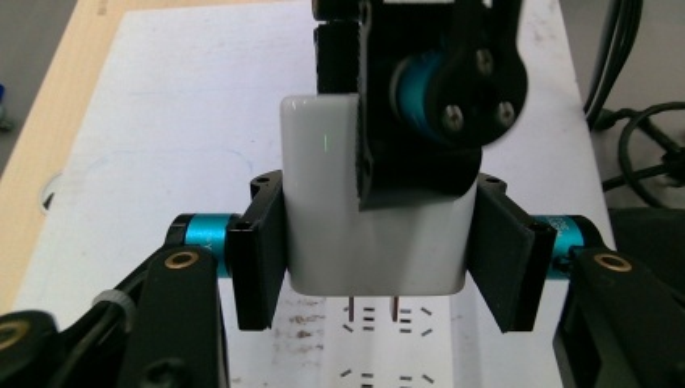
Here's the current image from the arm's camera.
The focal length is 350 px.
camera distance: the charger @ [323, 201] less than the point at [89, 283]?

Yes

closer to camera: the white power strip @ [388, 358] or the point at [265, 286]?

The point at [265, 286], by the look of it.

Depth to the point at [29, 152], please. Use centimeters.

It's about 37.5 centimeters away.

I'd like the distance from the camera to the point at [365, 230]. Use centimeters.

The camera is 8.9 centimeters from the point at [365, 230].

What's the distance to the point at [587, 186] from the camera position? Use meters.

It's roughly 0.289 meters from the lens.

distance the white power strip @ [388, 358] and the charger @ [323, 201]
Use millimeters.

It comes to 184 millimeters.

